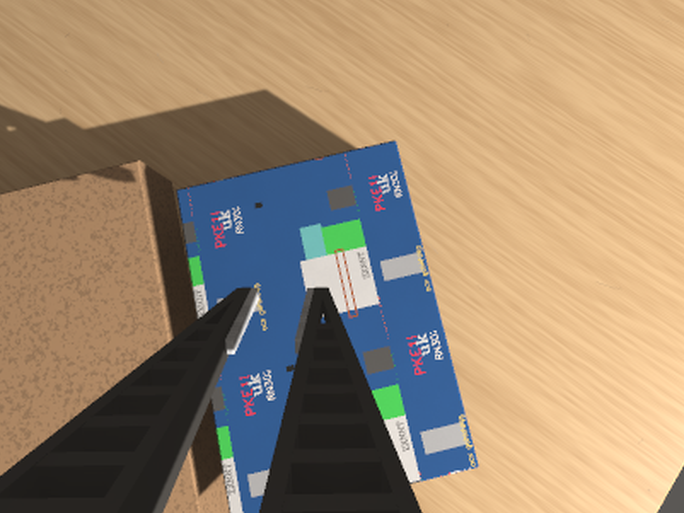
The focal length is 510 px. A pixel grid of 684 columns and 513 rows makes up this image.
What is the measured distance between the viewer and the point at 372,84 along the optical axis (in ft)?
0.898

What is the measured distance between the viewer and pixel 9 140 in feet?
0.933

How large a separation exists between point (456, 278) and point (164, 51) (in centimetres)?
20.4

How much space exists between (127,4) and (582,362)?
0.314 metres

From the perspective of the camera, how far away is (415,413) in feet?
0.669

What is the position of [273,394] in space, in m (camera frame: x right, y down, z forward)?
(-0.026, 0.055, 0.209)

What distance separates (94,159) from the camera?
280 millimetres

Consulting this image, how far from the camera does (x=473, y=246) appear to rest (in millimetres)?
259

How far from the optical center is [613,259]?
0.253 meters

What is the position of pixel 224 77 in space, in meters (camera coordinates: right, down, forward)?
(-0.064, -0.099, 0.280)

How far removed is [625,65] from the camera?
0.868ft

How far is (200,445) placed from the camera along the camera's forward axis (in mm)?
231
